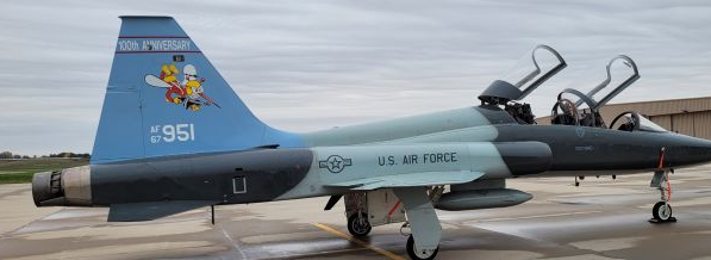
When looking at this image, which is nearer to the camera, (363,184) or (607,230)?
(363,184)

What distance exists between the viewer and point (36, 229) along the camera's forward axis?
1468cm

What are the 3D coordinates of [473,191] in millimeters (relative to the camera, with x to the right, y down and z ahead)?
(1757, 914, 9415)

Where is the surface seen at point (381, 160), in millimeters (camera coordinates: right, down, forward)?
(371, 430, 8955)

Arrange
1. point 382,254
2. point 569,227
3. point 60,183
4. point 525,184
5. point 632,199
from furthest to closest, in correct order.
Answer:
point 525,184, point 632,199, point 569,227, point 382,254, point 60,183

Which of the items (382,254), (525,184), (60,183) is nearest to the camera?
(60,183)

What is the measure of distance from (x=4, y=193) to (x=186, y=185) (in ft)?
79.6

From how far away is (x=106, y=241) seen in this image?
1228 centimetres

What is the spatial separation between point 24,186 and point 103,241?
25.5 m

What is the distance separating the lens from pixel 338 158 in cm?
892

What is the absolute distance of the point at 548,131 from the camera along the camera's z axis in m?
10.2

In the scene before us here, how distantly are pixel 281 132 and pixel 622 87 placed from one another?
6.58 meters

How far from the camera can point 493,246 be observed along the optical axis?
998cm

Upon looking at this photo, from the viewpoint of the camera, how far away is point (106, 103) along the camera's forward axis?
8.41m

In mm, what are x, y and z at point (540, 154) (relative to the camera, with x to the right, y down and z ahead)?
(2803, 371, 9580)

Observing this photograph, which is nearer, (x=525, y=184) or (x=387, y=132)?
(x=387, y=132)

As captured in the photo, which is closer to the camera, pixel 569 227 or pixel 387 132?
pixel 387 132

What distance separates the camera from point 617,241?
10.00 meters

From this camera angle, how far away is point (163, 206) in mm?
8217

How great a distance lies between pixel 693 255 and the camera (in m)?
8.55

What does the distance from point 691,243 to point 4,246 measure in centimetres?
1194

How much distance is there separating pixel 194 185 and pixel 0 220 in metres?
11.3

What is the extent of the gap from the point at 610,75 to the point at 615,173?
6.78 feet
